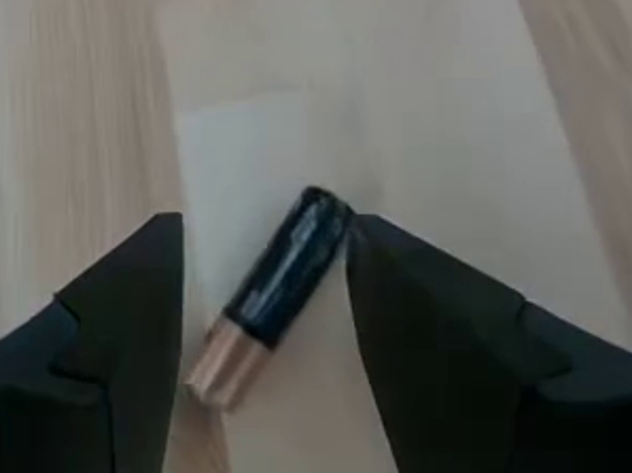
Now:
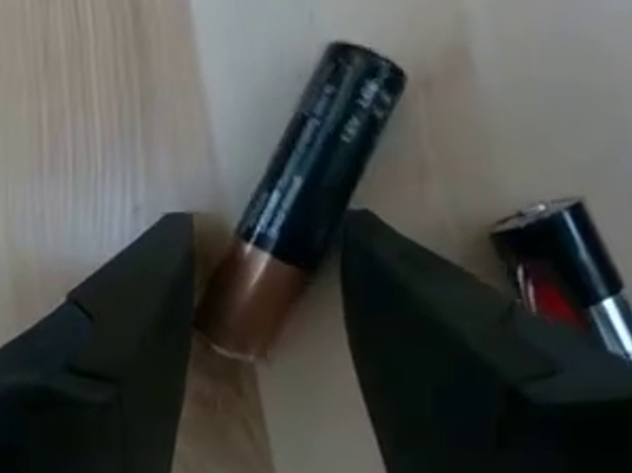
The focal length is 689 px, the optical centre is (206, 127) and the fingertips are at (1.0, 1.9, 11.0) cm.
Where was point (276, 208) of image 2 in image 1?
[254, 302]
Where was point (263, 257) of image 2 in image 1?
[240, 332]
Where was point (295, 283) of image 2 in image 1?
[262, 356]
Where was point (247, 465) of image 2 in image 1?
out of view
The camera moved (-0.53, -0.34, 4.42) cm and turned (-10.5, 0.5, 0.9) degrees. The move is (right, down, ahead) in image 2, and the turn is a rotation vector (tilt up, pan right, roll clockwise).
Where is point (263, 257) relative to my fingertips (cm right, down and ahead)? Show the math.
Match in image 1: (240, 332)
Lens distortion: small
Without the rotation = (240, 332) rotated by (10.5, -0.5, -0.9) degrees = (235, 200)
Disparity in y = 200 - 257 = -57 px
Pixels from centre = 200 - 127 = 73 px
Depth = (focal length * move down - pixels from centre * move ahead) / disparity = (689 * (-0.34) - 73 * 4.42) / (-57) = (-234.26 - 322.66) / (-57) = -556.92 / (-57) = 9.8 cm
Right of the camera = (x - centre x) * depth / focal length = (263 - 206) * 9.8 / 689 = 0.8 cm
Down from the camera = (y - centre y) * depth / focal length = (257 - 127) * 9.8 / 689 = 1.8 cm
From the fingertips = (right, down, depth) - fingertips = (0.8, 1.8, 9.8) - (1.0, 1.9, 11.0) = (-0.2, -0.1, -1.2) cm
If I closed now, would that point be between the fingertips? yes
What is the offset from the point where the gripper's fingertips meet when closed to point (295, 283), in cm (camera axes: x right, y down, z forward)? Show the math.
Match in image 1: (262, 356)
Lens distortion: small
Without the rotation = (262, 356) rotated by (10.5, -0.5, -0.9) degrees = (256, 222)
Disparity in y = 222 - 283 = -61 px
Pixels from centre = 222 - 127 = 95 px
Depth = (focal length * move down - pixels from centre * move ahead) / disparity = (689 * (-0.34) - 95 * 4.42) / (-61) = (-234.26 - 419.9) / (-61) = -654.16 / (-61) = 10.7 cm
Right of the camera = (x - centre x) * depth / focal length = (295 - 206) * 10.7 / 689 = 1.4 cm
Down from the camera = (y - centre y) * depth / focal length = (283 - 127) * 10.7 / 689 = 2.4 cm
From the fingertips = (right, down, depth) - fingertips = (1.4, 2.4, 10.7) - (1.0, 1.9, 11.0) = (0.4, 0.5, -0.3) cm
If I closed now, would that point be between the fingertips? yes
